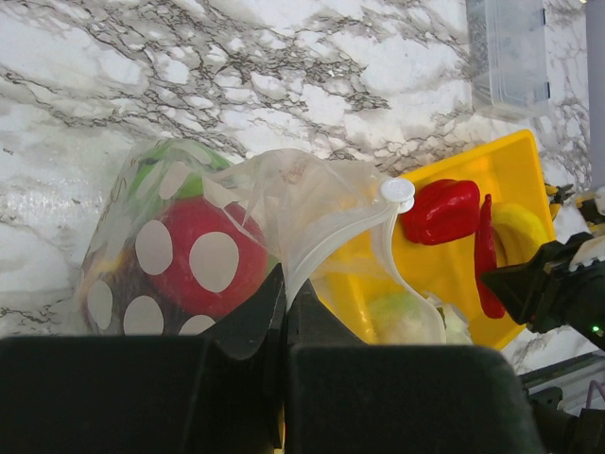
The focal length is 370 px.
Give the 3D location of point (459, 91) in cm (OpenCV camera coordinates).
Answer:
(22.4, -20.2, 53.0)

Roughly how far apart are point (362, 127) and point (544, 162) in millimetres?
416

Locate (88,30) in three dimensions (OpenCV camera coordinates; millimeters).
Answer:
(-172, -160, 291)

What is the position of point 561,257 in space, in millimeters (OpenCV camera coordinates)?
(249, 25, 354)

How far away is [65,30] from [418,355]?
0.359 m

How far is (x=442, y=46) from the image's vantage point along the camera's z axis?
51.5 centimetres

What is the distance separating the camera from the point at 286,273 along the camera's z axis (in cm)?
12.7

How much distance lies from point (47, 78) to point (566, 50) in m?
0.855

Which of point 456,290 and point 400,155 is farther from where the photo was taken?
point 456,290

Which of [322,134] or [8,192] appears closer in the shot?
[8,192]

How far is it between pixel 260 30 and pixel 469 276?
1.354 feet

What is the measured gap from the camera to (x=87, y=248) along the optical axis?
11.23 inches

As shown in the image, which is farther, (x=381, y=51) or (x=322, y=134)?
(x=381, y=51)

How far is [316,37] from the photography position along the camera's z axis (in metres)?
0.405

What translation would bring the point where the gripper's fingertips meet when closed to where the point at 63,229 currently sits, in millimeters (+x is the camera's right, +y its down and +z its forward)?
(-176, -20, 129)

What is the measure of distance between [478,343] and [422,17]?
43.7cm

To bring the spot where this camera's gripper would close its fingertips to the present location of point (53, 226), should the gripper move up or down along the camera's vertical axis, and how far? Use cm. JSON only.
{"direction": "up", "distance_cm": 2.3}

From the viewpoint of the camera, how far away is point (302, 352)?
3.3 cm

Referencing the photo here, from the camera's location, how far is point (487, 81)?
1.702ft

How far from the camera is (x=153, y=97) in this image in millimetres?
315

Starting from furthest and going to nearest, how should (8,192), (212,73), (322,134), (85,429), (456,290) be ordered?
1. (456,290)
2. (322,134)
3. (212,73)
4. (8,192)
5. (85,429)

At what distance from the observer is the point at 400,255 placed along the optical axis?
1.484ft

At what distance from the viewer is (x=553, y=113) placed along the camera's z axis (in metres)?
0.671

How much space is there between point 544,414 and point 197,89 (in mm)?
645

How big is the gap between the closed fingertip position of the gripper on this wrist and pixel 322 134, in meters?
0.285

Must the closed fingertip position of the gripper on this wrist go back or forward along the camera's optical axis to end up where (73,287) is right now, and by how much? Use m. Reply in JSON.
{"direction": "forward", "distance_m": 0.130}

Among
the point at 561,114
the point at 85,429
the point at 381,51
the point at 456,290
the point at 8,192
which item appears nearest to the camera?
the point at 85,429
